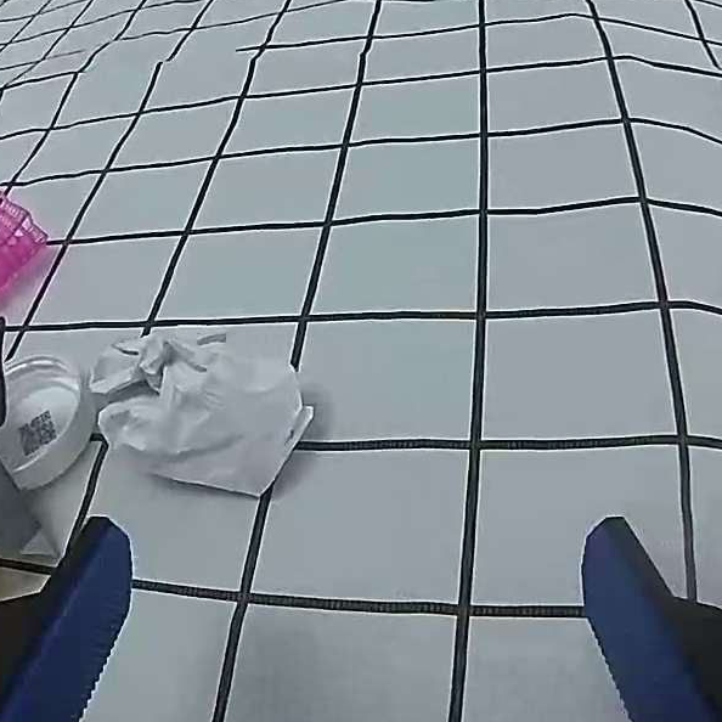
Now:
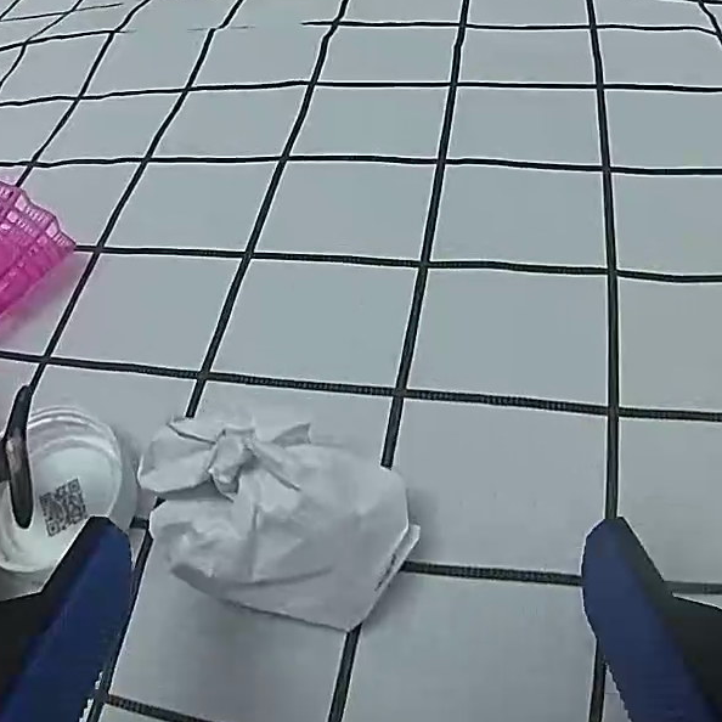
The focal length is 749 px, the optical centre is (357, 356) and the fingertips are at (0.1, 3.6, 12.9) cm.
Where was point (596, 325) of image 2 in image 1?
[468, 253]
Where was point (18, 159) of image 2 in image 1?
[0, 181]
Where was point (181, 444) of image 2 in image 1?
[124, 359]
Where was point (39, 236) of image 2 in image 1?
[17, 228]
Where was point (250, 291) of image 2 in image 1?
[187, 259]
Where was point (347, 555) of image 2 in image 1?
[252, 423]
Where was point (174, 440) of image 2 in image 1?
[118, 356]
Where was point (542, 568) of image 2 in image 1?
[417, 436]
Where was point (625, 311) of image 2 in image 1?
[494, 240]
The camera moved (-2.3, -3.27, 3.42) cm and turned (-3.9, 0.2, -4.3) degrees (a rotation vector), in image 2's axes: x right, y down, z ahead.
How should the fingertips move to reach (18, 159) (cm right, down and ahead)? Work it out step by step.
Match in image 1: (0, 181)
Lens distortion: too large to triangulate
Estimated depth ≈ 24.1 cm
Right of the camera ≈ -12.1 cm
Down from the camera ≈ -7.0 cm
Offset = (right, down, depth) - fingertips = (-12.1, -7.0, 24.1) - (0.1, 3.6, 12.9) = (-12.2, -10.6, 11.2) cm
If I closed now, would that point be between the fingertips? no
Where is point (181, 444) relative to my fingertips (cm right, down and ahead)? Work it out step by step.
Match in image 1: (124, 359)
Lens distortion: small
Corrected for the turn = (124, 359) rotated by (3.9, -0.2, 4.3) degrees = (123, 290)
Shift in y = 290 - 444 = -154 px
Pixels from centre = 290 - 356 = -66 px
Depth = (focal length · move down - pixels from centre · move ahead) / shift = (749 · (-3.27) - (-66) · 3.42) / (-154) = (-2449.23 - (-225.72)) / (-154) = -2223.51 / (-154) = 14.4 cm
Right of the camera = (x - centre x) · depth / focal length = (181 - 357) · 14.4 / 749 = -3.4 cm
Down from the camera = (y - centre y) · depth / focal length = (444 - 356) · 14.4 / 749 = 1.7 cm
Offset = (right, down, depth) - fingertips = (-3.4, 1.7, 14.4) - (0.1, 3.6, 12.9) = (-3.5, -1.9, 1.5) cm
If I closed now, would that point be between the fingertips? no
